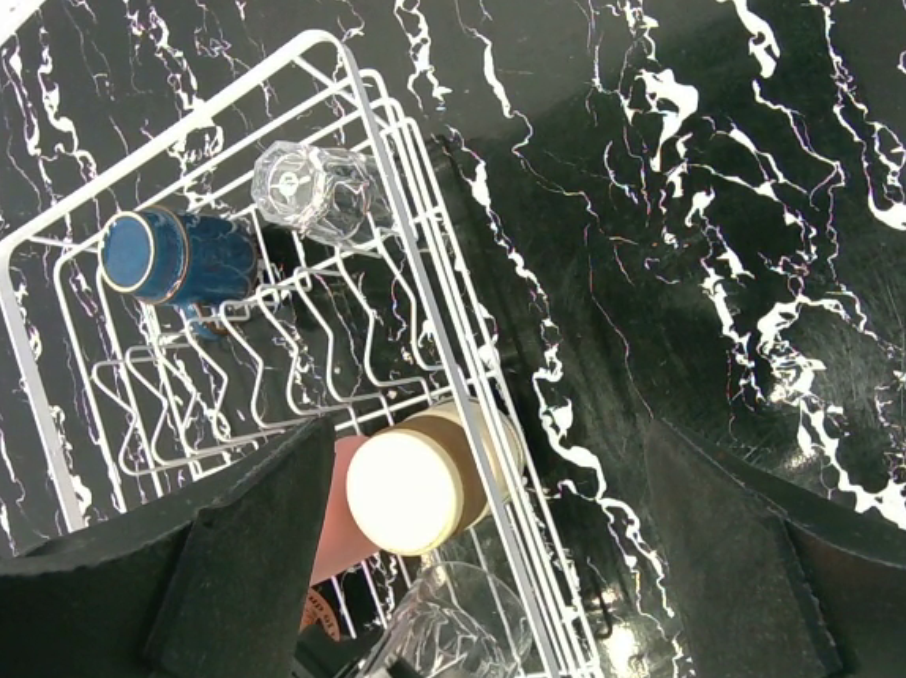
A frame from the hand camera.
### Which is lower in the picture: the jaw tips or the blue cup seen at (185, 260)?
The jaw tips are lower in the picture.

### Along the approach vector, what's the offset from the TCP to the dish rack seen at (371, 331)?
Close to 21.1 cm.

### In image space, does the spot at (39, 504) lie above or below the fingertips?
The spot at (39, 504) appears below the fingertips in the image.

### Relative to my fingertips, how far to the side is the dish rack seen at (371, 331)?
From here, 8.4 cm left.

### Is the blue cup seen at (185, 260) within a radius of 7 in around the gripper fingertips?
no

